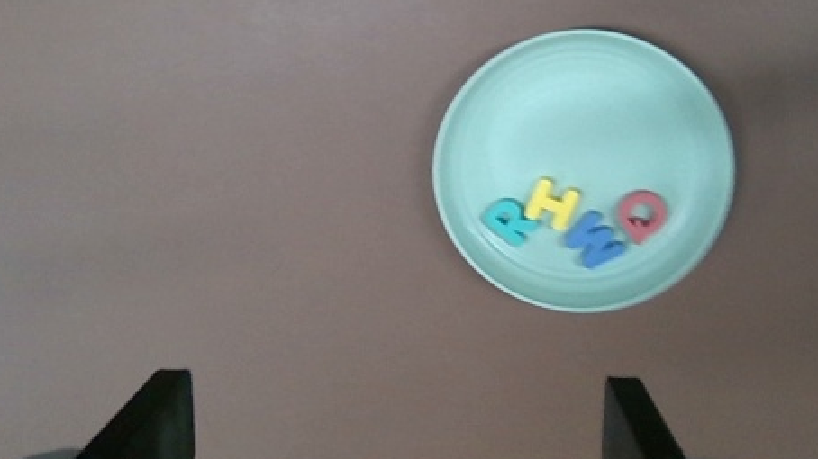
[INFO] the mint green plate width (real): 8.0 inches.
